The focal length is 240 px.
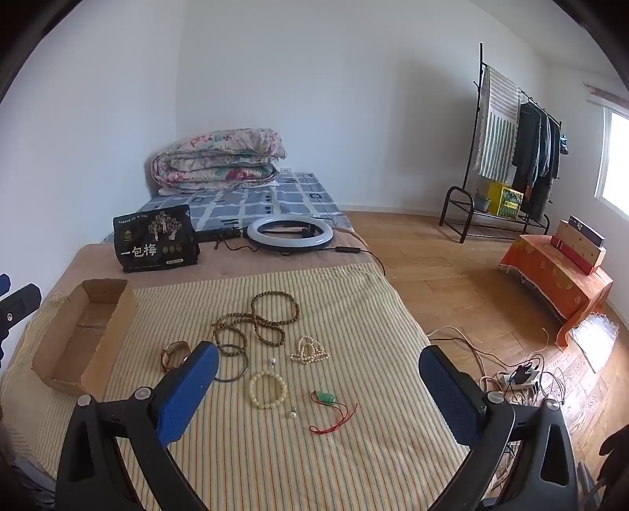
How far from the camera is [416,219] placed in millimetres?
1928

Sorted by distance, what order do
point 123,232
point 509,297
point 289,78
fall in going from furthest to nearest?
point 289,78 → point 509,297 → point 123,232

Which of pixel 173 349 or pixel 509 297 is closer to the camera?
pixel 173 349

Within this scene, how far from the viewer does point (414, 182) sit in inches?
73.17

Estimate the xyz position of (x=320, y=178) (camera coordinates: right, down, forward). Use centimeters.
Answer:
(3.8, -71.8, 173.9)

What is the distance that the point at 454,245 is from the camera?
1.56 metres

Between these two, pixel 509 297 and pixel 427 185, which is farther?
pixel 427 185

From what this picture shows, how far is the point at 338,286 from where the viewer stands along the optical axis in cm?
51.9

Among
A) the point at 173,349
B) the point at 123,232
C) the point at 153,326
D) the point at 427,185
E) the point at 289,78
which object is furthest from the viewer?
the point at 427,185

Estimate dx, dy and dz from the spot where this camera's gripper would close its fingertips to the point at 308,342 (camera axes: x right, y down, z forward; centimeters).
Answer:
(-1.3, 7.8, 26.2)

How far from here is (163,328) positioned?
0.38m

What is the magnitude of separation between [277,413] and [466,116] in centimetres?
244.0

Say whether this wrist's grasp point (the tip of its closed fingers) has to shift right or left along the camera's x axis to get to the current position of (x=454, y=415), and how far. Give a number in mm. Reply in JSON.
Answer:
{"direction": "right", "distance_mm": 50}

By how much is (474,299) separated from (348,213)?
1.17m

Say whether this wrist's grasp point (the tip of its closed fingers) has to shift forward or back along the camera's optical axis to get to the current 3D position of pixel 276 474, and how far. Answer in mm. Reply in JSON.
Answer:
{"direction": "forward", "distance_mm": 80}

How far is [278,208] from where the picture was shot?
0.96m

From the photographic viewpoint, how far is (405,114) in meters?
1.51

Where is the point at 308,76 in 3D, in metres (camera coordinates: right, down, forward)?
(-0.050, -1.371, 1.274)

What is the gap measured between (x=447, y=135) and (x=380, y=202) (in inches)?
35.31

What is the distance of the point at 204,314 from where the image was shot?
1.369ft

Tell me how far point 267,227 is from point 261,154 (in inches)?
23.90

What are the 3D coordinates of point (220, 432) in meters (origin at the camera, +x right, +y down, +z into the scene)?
(-0.123, 0.206, 0.245)

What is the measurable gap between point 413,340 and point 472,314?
776 mm

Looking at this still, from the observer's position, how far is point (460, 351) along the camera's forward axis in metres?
0.78

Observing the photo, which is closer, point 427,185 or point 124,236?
point 124,236

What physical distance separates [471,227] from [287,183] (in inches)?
67.58

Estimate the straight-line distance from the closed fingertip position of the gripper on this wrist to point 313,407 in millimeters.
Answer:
221
